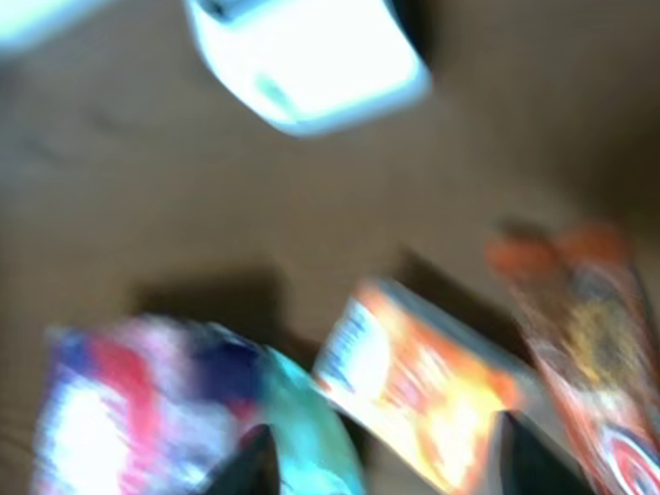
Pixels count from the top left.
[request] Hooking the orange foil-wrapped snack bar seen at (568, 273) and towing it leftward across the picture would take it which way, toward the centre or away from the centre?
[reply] toward the centre
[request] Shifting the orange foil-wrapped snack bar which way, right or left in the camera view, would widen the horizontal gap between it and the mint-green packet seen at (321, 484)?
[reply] right
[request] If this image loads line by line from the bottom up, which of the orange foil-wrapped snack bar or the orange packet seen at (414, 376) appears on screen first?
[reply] the orange packet
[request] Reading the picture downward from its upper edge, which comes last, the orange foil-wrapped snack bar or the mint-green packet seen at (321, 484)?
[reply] the mint-green packet
